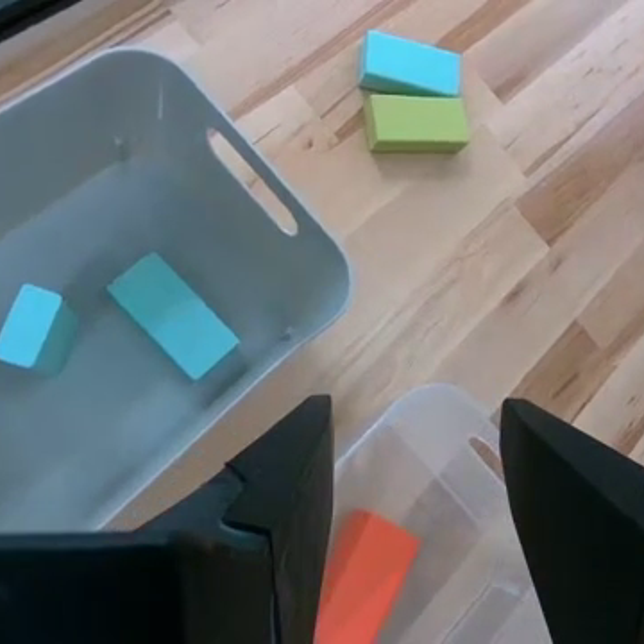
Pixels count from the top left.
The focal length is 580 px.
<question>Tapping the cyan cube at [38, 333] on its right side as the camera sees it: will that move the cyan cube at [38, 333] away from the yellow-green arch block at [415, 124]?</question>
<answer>Yes</answer>
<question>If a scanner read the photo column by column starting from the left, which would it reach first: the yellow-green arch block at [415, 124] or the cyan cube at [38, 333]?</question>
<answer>The cyan cube</answer>
